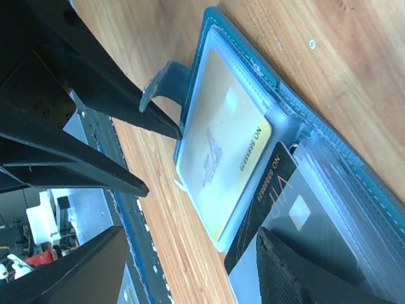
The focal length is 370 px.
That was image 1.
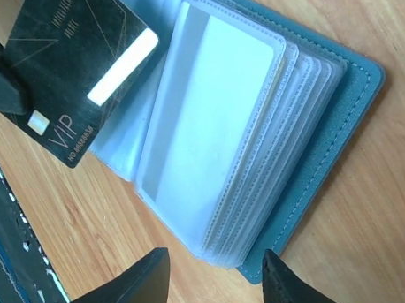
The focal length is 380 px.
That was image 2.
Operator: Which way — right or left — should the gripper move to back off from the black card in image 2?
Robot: right
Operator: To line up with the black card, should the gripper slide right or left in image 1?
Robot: right
